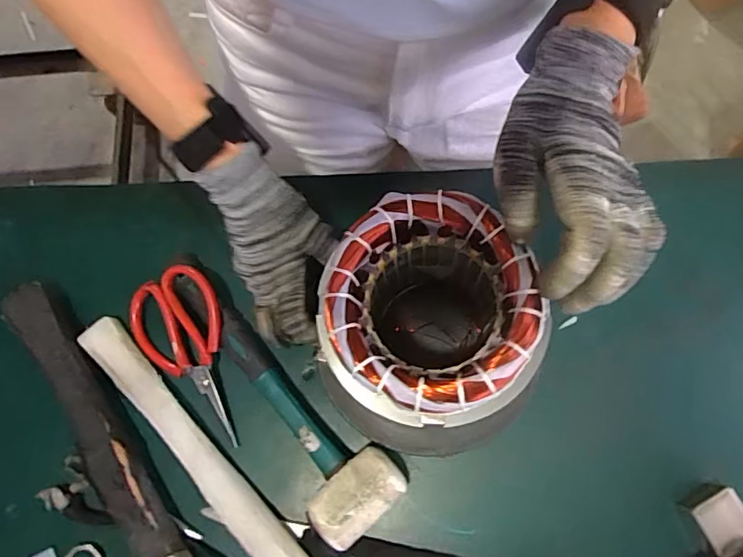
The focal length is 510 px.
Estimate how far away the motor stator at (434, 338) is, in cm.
37.2
